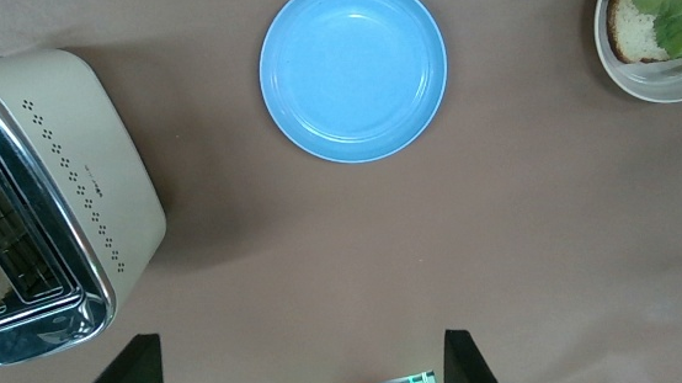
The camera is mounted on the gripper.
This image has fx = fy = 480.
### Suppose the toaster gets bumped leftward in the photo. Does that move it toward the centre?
no

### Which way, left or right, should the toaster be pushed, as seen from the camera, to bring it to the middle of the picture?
right

